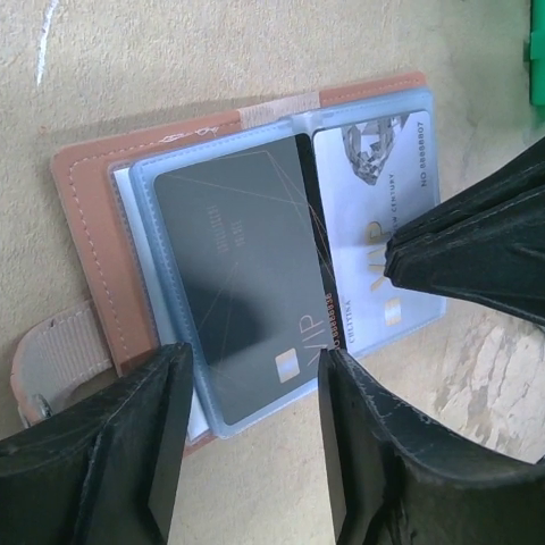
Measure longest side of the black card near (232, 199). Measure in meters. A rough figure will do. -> 0.08
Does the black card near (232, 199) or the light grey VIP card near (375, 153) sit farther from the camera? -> light grey VIP card
